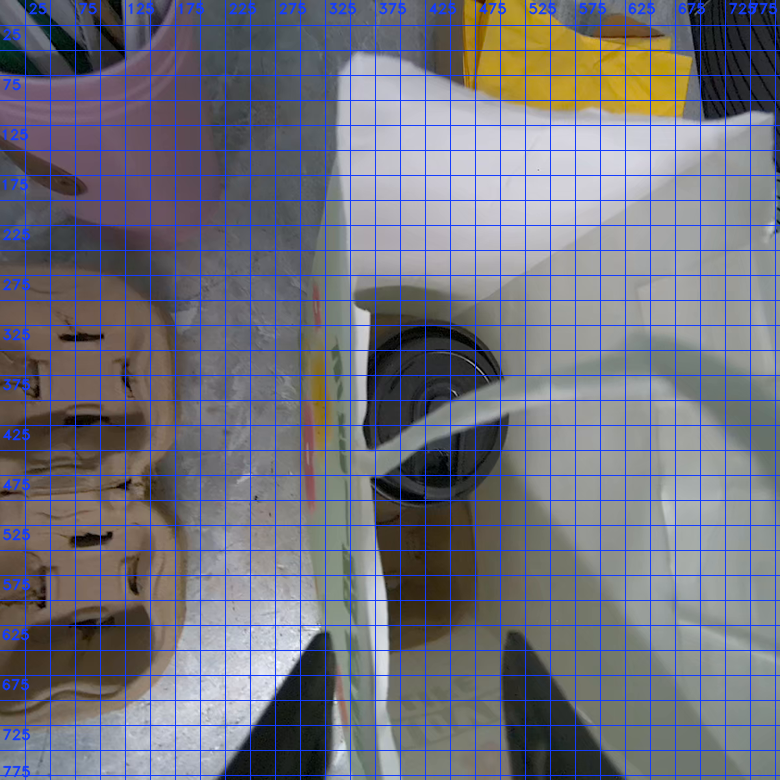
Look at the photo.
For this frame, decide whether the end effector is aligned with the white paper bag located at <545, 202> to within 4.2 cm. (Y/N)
N
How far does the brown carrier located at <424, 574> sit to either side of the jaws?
Right by 0.8 cm
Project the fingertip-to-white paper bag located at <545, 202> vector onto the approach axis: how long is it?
About 8.8 cm
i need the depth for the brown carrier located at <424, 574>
About 32.7 cm
